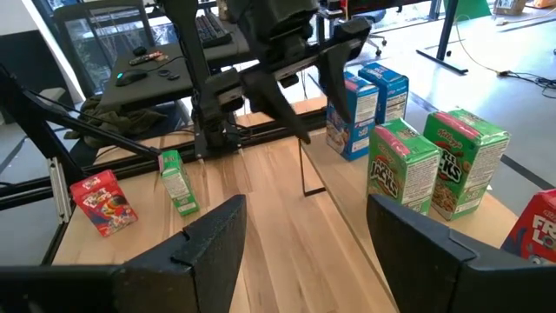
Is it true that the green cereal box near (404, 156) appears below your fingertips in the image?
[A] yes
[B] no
B
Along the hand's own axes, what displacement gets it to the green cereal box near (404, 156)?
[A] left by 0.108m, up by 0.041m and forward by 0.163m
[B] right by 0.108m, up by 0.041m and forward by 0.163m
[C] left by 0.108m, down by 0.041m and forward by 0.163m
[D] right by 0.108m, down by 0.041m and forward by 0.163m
D
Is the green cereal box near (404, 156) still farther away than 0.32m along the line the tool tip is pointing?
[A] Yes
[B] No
B
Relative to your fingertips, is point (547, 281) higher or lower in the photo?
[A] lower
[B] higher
A
